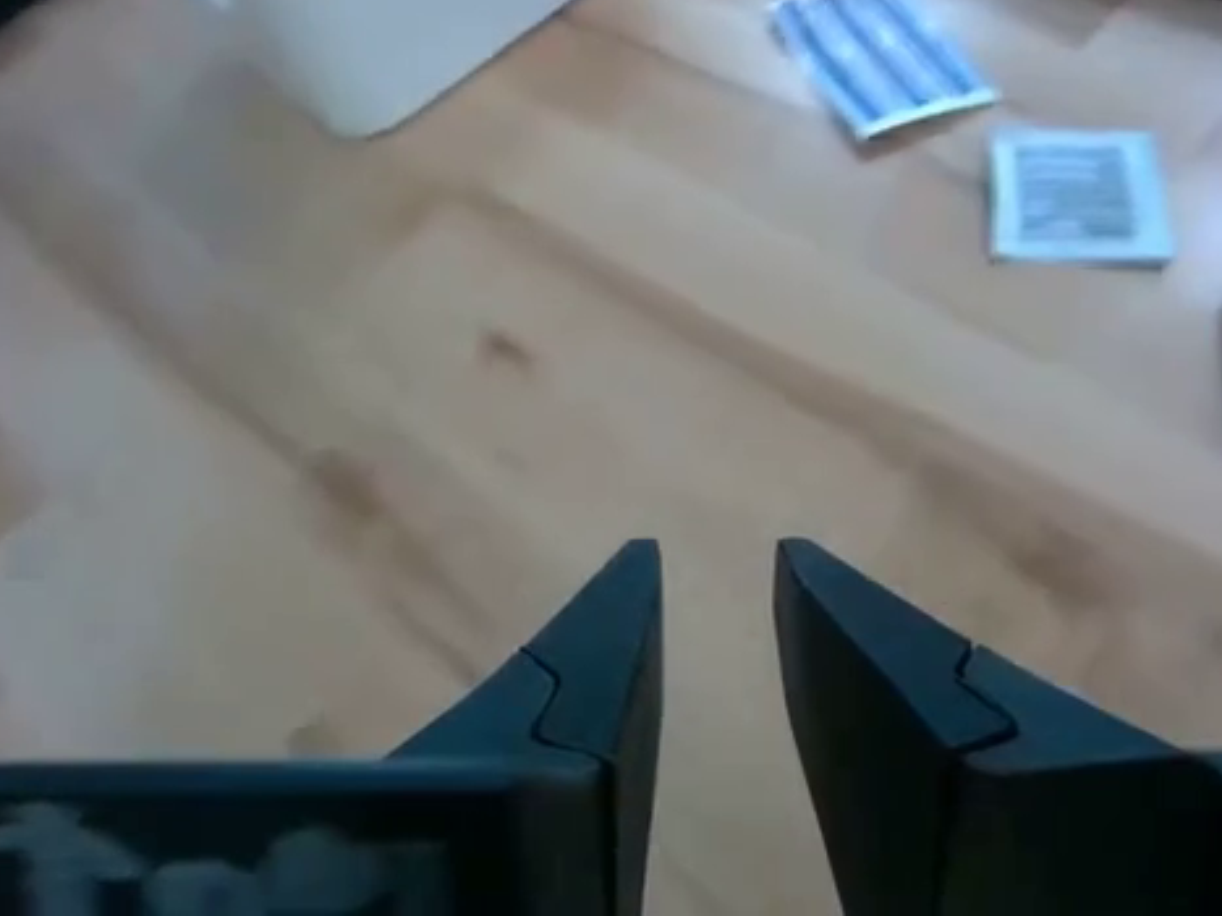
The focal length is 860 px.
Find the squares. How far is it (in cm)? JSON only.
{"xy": [1079, 197], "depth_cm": 27.8}
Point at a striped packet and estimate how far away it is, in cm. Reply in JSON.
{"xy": [885, 51], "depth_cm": 32.8}
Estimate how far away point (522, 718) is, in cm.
6.3
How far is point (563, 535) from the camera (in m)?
0.245
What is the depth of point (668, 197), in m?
0.307
